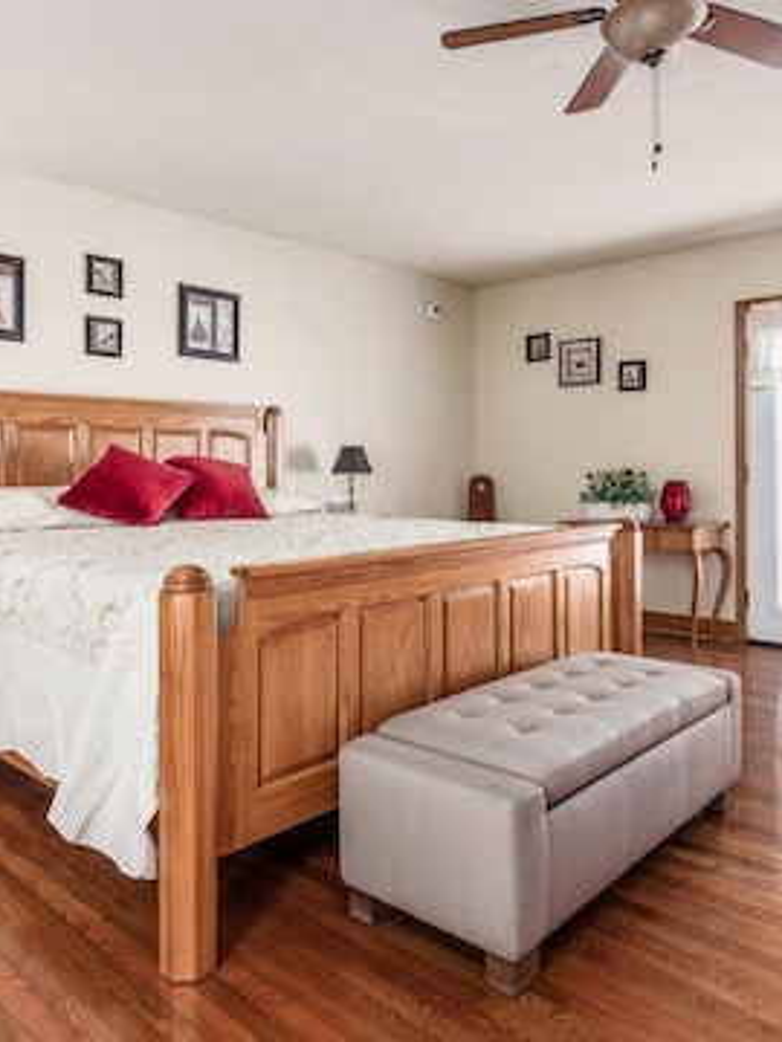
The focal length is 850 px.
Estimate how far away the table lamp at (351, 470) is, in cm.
511.5
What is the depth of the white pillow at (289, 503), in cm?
421.5
